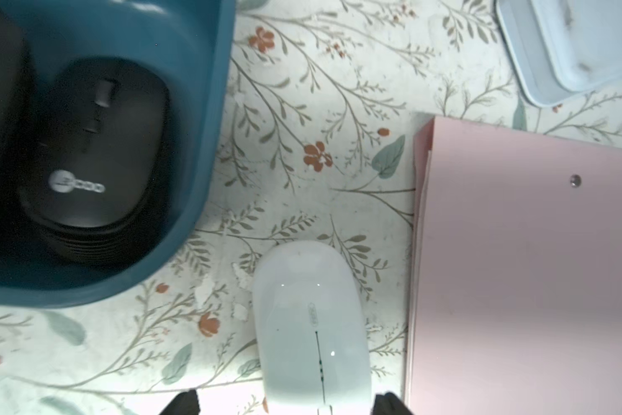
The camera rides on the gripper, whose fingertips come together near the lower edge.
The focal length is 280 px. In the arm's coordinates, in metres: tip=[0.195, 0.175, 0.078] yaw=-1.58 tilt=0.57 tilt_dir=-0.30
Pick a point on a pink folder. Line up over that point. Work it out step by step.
Pink folder: at (552, 305)
Spot straight below the gripper: (274, 363)
Error right in the image ~ 0.192 m
Error up in the image ~ 0.023 m
Image right, in the arm's axes = (cos(yaw), sin(yaw)) = (cos(-1.58), sin(-1.58)) = (-0.009, -1.000)
Image up, in the arm's axes = (-sin(yaw), cos(yaw)) = (1.000, -0.009)
Move = error right * image right + error up * image up = 0.192 * (-0.009, -1.000) + 0.023 * (1.000, -0.009) = (0.021, -0.192) m
New position = tip + move = (0.195, 0.175) + (0.021, -0.192) = (0.216, -0.017) m
Length of the move = sqrt(0.021**2 + (-0.192)**2) = 0.193 m
Lined up to begin with (within 0.02 m)? 0.193 >= 0.02, so no
